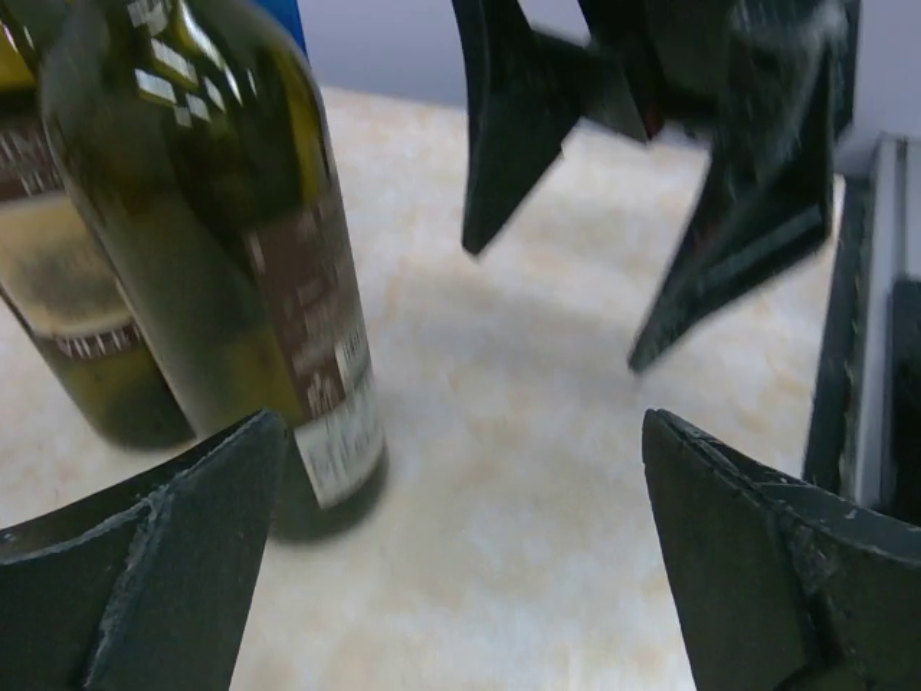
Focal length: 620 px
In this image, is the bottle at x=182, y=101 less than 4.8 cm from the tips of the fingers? no
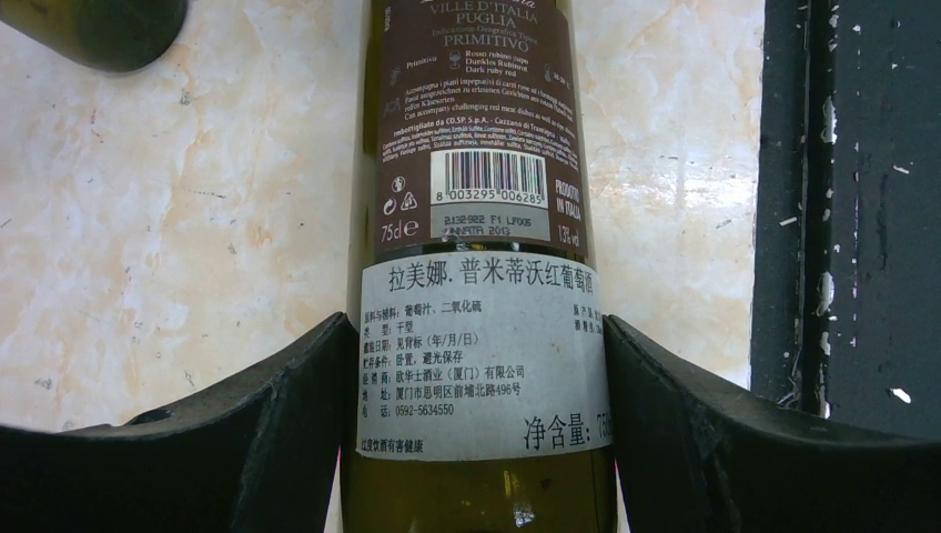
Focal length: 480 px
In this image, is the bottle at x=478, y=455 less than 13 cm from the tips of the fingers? yes
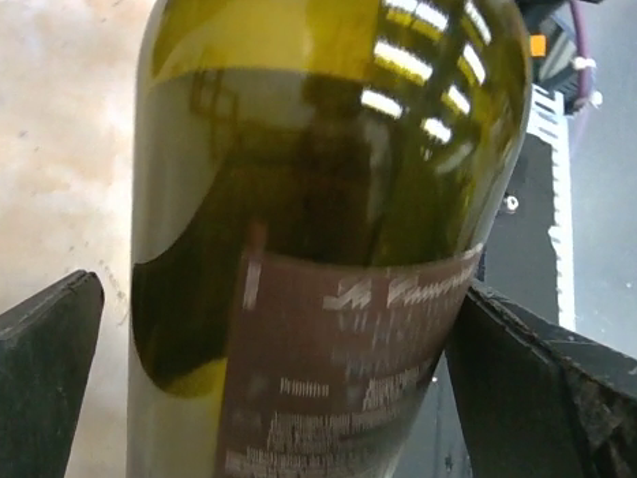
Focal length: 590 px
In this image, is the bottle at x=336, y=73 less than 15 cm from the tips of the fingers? yes
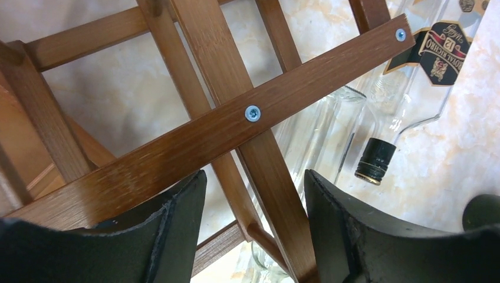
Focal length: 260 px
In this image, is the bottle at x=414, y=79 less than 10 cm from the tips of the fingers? no
